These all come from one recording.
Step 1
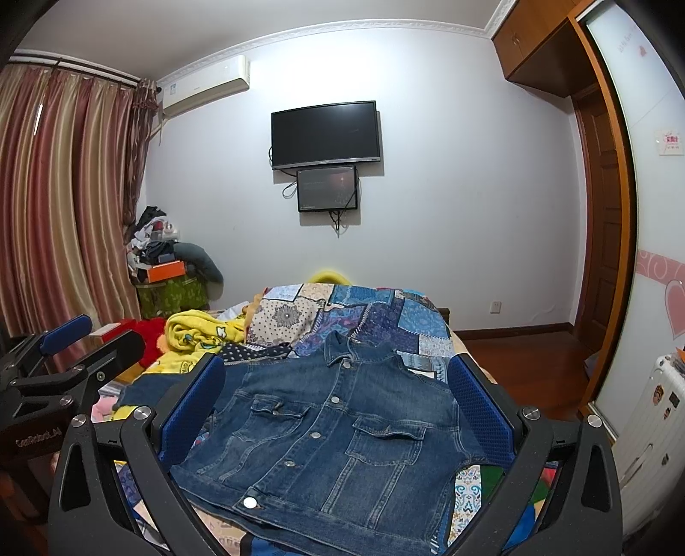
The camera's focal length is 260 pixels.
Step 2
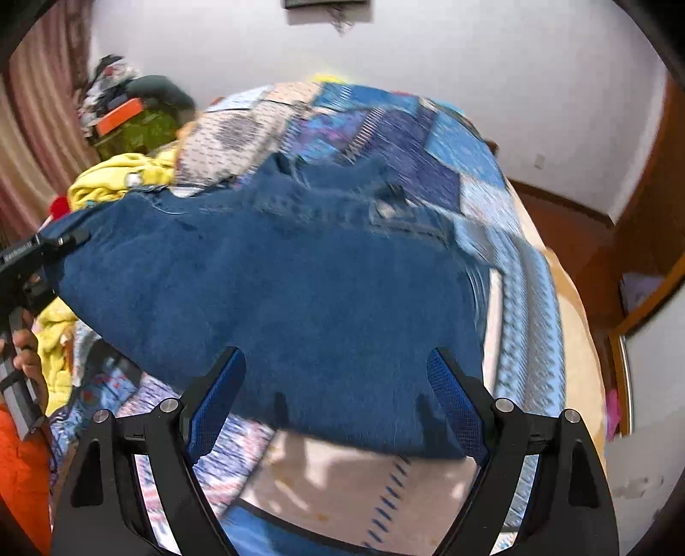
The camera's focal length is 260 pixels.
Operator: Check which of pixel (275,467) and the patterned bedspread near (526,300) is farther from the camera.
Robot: patterned bedspread near (526,300)
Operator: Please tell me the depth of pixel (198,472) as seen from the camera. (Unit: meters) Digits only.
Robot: 0.144
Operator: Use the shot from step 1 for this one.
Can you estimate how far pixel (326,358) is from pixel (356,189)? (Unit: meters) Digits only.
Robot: 1.271
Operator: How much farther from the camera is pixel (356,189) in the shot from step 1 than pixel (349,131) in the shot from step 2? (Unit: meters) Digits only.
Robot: 1.166
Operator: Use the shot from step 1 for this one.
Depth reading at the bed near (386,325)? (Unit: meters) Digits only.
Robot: 0.866
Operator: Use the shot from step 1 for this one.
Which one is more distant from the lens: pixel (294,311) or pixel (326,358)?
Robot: pixel (294,311)
